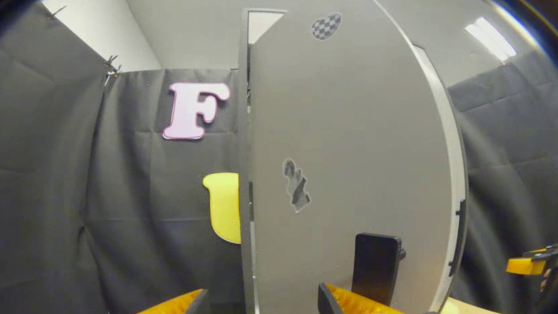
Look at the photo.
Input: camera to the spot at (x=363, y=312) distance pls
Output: 8.4 cm
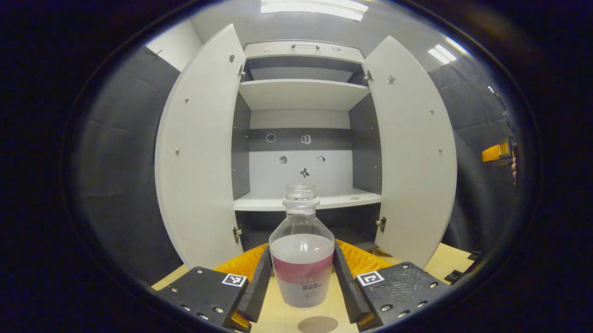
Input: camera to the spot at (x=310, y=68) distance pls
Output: 57.1 cm
